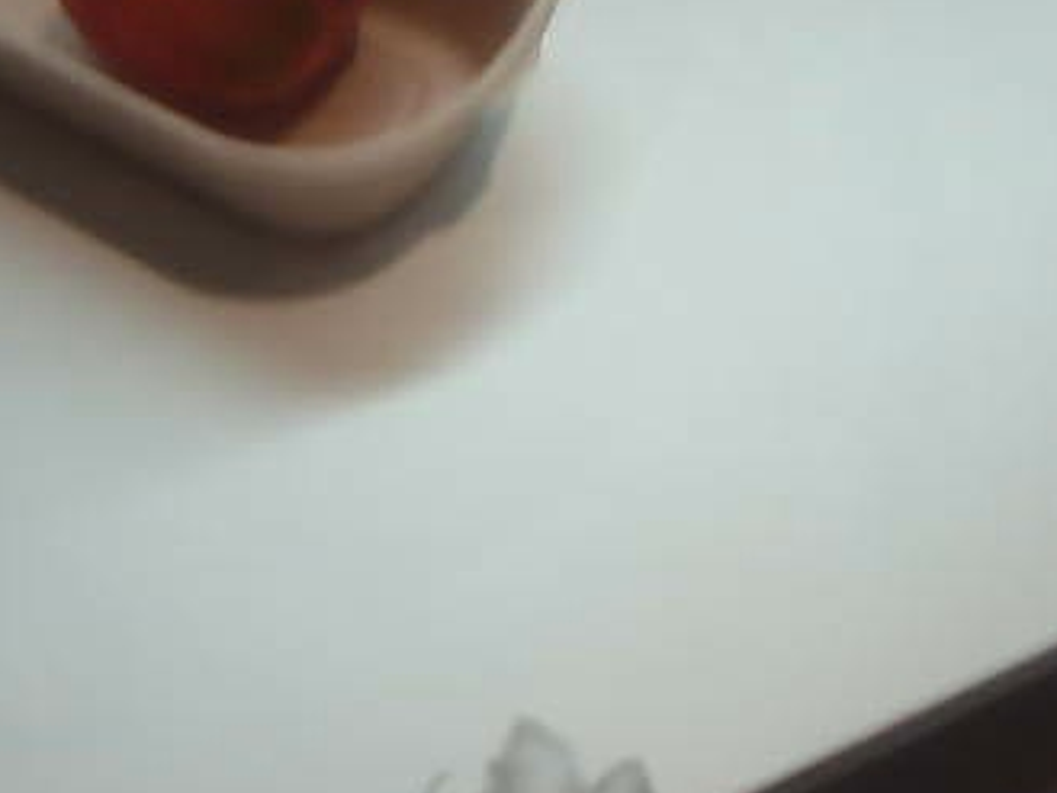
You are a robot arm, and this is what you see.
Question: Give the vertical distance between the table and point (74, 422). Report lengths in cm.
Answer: 0.0 cm

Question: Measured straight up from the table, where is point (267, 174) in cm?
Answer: 4.5 cm

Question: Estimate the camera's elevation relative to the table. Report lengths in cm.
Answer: 28.0 cm

